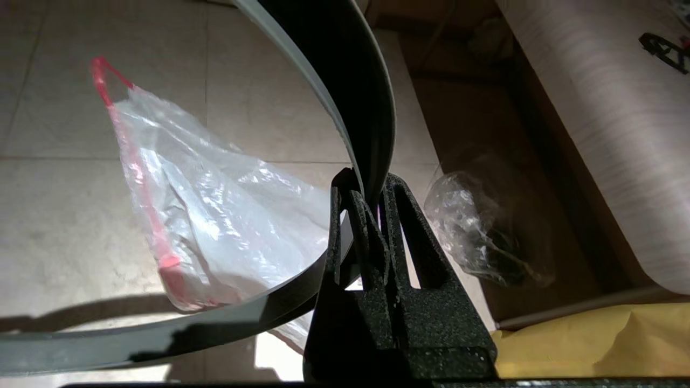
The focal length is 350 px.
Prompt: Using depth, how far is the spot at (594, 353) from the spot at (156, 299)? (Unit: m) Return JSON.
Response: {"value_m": 0.624}

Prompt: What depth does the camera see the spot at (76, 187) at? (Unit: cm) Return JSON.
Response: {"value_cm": 57.3}

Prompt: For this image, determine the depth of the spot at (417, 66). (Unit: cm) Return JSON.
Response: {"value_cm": 100.6}

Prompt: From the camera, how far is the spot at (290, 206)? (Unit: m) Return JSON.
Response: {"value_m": 0.509}

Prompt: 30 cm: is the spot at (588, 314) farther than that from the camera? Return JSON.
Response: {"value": true}

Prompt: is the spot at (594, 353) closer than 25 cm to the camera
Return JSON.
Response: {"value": false}

